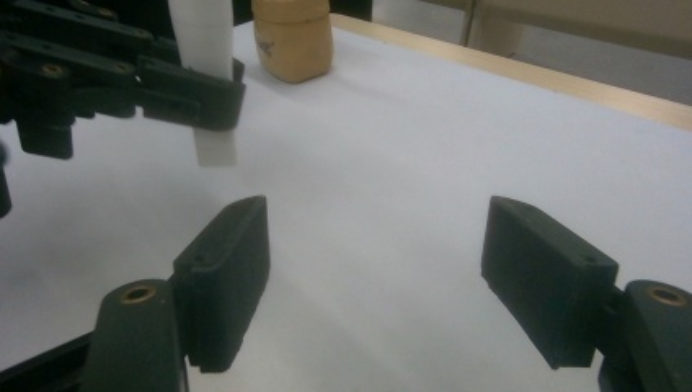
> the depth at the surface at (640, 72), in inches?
71.3
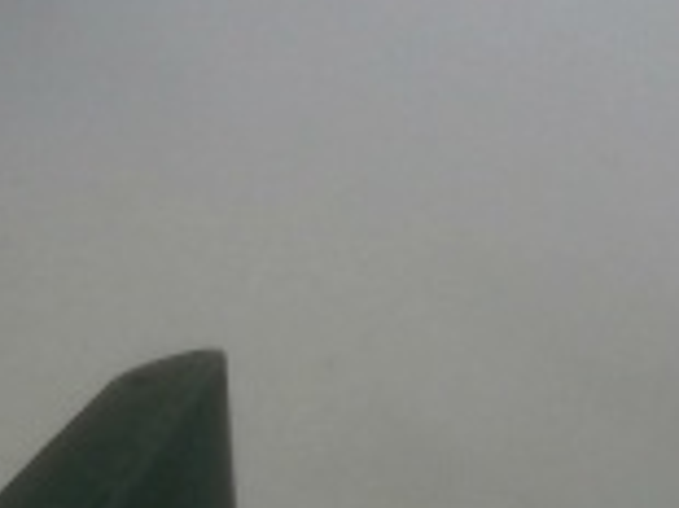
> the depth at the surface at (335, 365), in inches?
6.8
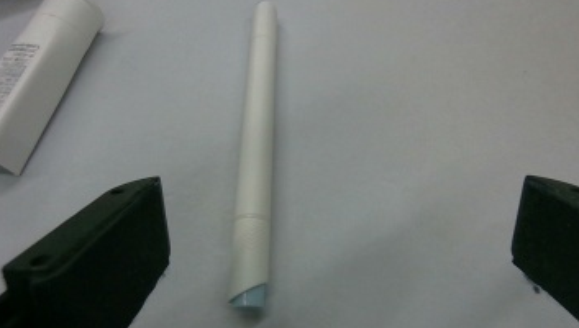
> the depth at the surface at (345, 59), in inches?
6.9
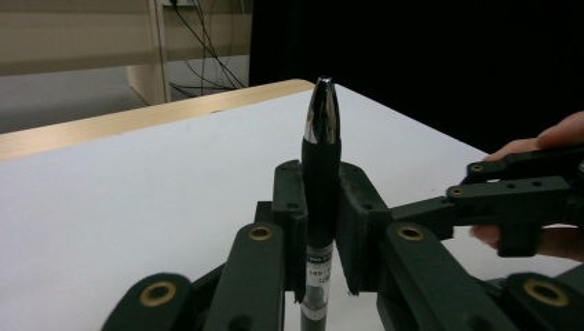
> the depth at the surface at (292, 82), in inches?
24.8
